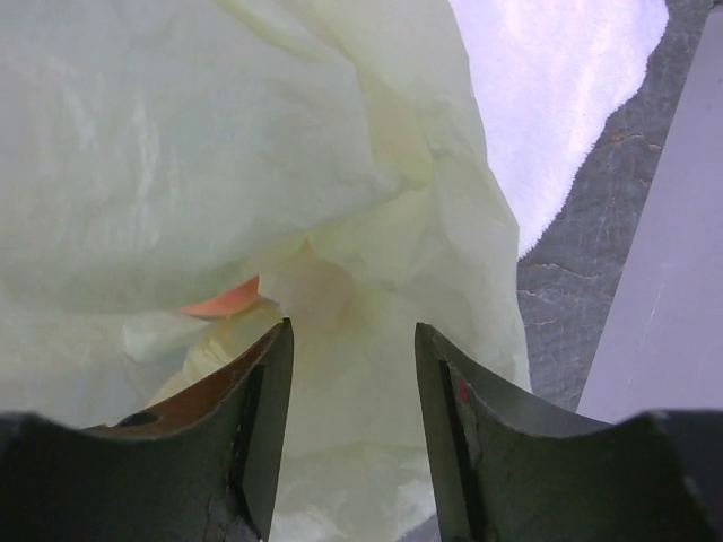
Q: what's the side-to-side gap from the fingers to the peach located at (x=220, y=303)
(a) right by 0.06 m
(b) left by 0.06 m
A: (b)
Q: Find the depth of the peach located at (x=220, y=303).
(a) 0.10 m
(b) 0.05 m
(c) 0.18 m
(d) 0.34 m
A: (c)
